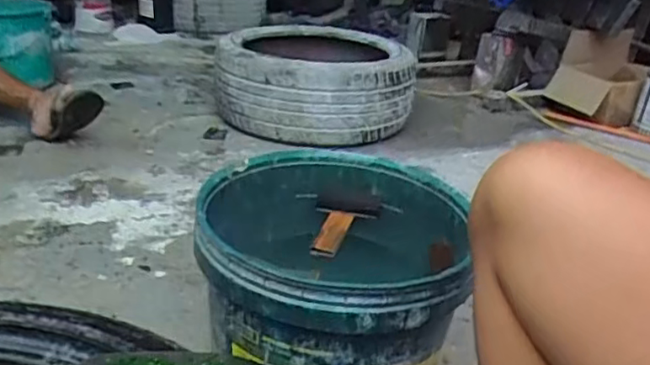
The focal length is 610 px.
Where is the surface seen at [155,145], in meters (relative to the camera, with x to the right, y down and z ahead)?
(-0.455, -0.100, 1.634)

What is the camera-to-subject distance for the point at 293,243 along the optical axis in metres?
0.813

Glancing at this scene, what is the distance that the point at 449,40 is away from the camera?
2.770m

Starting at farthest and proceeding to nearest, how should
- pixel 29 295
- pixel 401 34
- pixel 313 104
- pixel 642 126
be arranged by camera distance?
1. pixel 401 34
2. pixel 642 126
3. pixel 313 104
4. pixel 29 295

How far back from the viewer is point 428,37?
8.429 feet

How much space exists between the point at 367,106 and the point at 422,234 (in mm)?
937

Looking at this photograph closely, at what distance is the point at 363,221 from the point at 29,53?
135.0cm

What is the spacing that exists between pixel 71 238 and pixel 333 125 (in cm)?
75.4

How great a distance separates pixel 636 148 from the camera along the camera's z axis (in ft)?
5.872

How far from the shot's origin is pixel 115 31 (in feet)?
8.901

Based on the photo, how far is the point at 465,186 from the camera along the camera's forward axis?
1.585 metres

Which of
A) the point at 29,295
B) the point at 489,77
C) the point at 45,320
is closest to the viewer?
the point at 45,320

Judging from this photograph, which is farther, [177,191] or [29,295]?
[177,191]

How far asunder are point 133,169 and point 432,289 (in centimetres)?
109.1

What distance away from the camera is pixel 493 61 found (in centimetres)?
222.5

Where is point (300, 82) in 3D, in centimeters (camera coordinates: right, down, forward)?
(-6.7, -26.9, 164.5)

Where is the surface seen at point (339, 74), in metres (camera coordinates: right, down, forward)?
(0.039, -0.290, 1.634)

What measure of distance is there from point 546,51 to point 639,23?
34.5cm

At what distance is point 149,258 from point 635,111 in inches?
66.50

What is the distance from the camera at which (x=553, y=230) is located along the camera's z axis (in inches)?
16.49

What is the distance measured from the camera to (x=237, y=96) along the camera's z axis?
170.4 cm

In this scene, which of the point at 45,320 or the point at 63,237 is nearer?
the point at 45,320

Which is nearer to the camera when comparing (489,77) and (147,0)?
(489,77)
